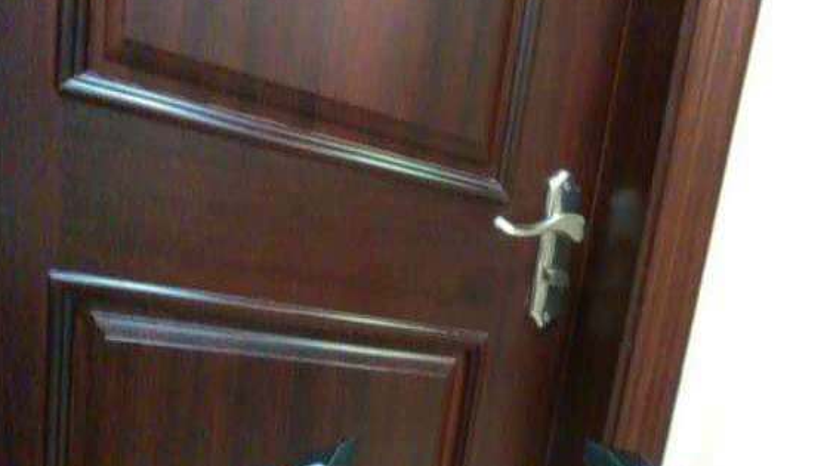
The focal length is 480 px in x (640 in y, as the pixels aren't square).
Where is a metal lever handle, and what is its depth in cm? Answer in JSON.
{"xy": [570, 224], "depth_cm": 57.2}
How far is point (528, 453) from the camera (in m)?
0.659
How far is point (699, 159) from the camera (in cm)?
52.1
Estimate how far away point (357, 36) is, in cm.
49.9
